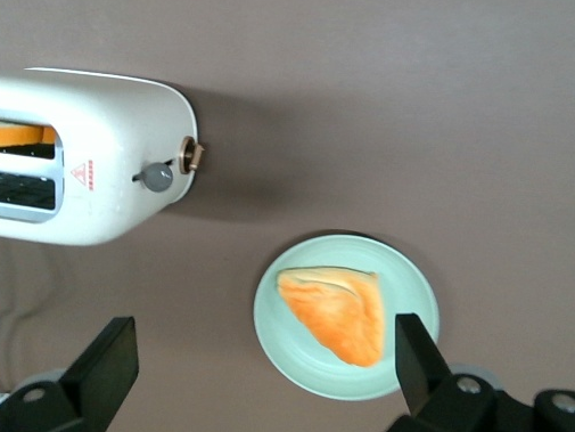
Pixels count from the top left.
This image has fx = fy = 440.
Distance from the claw tips to the plate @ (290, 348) is estimated at 38.7 centimeters.
The side offset from the fingertips to the toaster works out to 12.7 centimeters to the left.
The fingertips would draw even with the toaster after a forward move of 18.3 centimeters.
